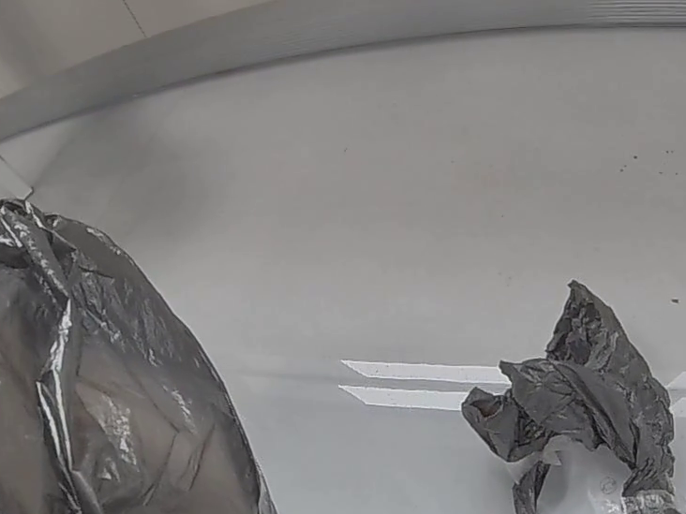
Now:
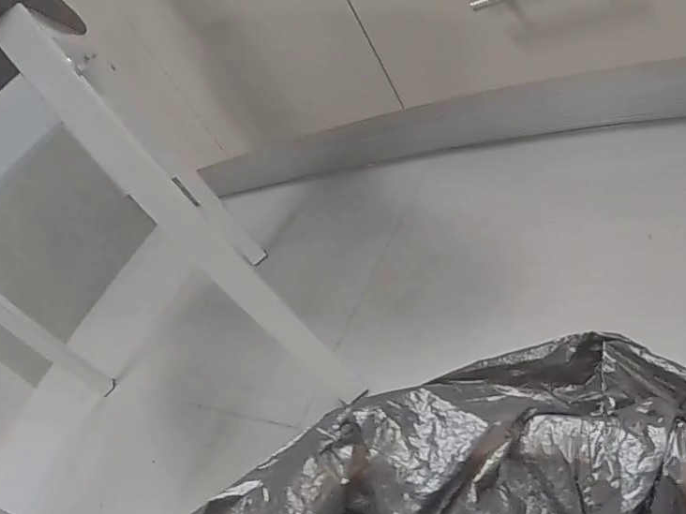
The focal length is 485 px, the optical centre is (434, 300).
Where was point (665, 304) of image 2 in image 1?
[340, 212]
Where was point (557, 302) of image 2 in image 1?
[248, 216]
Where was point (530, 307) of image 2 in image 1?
[226, 222]
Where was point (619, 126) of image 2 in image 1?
[356, 49]
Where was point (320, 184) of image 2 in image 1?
[90, 119]
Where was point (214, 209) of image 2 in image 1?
out of view
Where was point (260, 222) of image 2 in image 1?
[32, 160]
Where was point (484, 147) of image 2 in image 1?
[235, 74]
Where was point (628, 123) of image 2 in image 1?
[365, 45]
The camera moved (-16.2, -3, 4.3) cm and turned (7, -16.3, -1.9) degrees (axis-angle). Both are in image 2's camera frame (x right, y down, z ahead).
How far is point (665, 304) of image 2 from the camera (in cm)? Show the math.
Same point in image 1: (340, 212)
Lens distortion: too large to triangulate
Depth by eye ≈ 40.4 cm
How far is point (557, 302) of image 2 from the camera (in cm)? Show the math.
Same point in image 1: (248, 216)
Lens distortion: too large to triangulate
Depth by eye ≈ 45.6 cm
